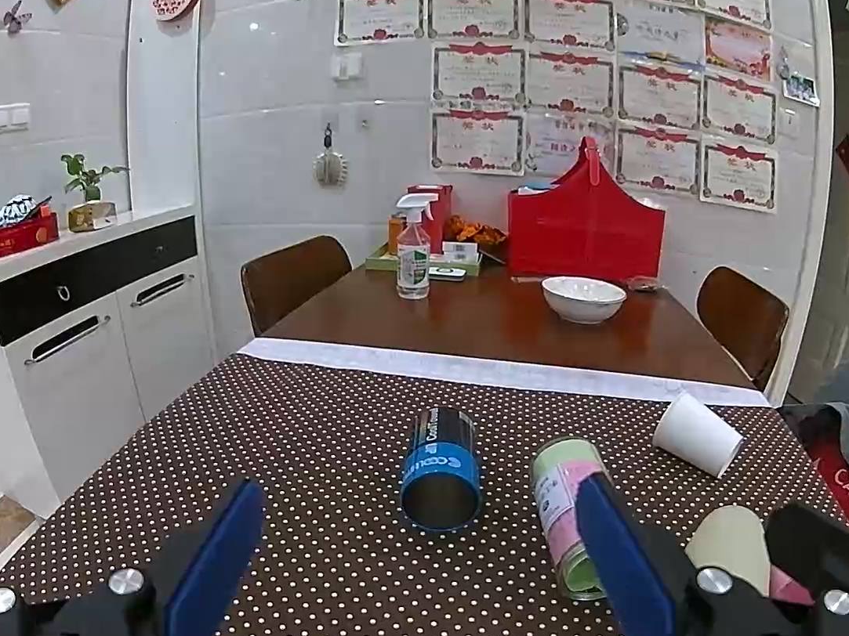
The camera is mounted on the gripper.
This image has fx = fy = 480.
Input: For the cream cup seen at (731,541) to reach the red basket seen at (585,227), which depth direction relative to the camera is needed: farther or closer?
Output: farther
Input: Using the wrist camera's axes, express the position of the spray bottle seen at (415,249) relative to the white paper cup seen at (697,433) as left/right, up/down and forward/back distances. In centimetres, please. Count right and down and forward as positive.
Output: -30.0, -30.0, 52.1
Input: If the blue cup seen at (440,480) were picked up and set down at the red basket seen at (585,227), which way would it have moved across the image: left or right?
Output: right
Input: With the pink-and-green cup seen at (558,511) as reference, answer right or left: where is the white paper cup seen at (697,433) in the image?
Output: right
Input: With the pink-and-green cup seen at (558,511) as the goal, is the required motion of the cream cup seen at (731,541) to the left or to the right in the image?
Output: left
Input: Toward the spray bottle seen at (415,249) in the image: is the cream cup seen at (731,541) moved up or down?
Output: up
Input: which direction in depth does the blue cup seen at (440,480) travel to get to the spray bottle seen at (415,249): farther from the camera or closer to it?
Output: farther
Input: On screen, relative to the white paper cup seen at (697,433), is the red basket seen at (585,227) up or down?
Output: up
